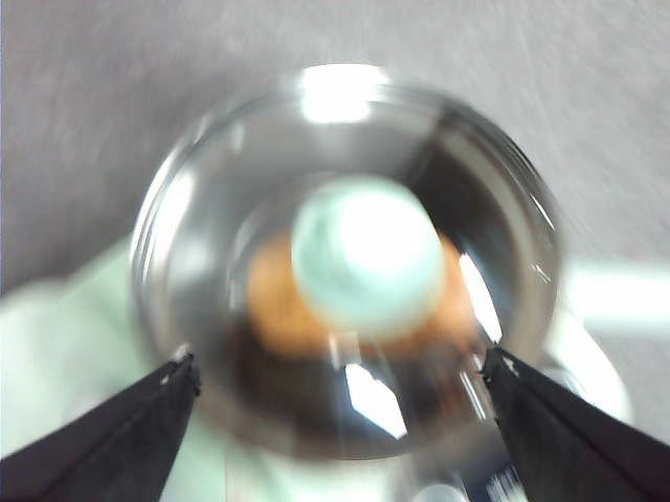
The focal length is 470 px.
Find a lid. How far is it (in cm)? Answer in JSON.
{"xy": [492, 196], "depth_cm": 19.1}
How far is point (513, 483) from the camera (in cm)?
24.3
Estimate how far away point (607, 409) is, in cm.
25.8
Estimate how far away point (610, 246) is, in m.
0.34
